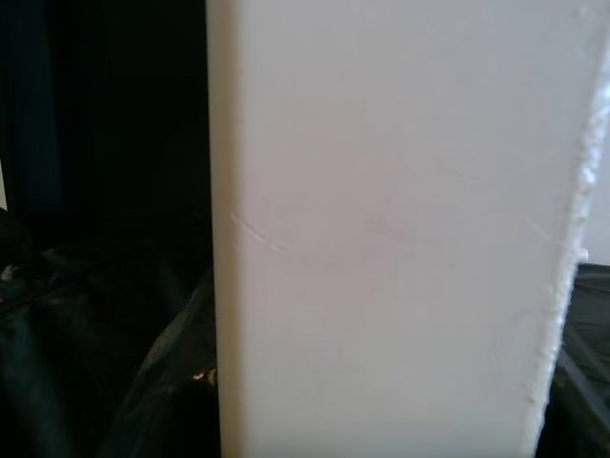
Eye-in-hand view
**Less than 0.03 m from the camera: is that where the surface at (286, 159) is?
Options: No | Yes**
No

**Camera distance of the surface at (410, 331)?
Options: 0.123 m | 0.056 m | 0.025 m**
0.056 m

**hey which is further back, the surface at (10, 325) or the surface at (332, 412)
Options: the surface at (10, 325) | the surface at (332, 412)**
the surface at (10, 325)

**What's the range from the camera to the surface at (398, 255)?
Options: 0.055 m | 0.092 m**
0.055 m

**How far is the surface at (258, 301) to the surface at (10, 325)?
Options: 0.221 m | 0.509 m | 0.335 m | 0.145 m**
0.335 m

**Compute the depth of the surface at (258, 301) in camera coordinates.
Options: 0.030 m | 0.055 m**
0.055 m

